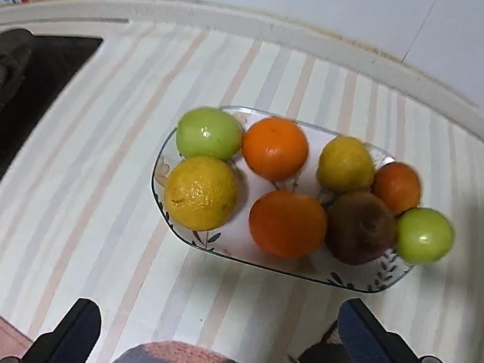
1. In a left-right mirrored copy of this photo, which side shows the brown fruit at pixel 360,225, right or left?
Left.
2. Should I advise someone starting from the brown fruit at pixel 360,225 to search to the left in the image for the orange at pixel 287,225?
Yes.
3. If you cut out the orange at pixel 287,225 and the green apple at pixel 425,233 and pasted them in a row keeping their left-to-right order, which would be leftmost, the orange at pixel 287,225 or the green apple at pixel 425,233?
The orange.
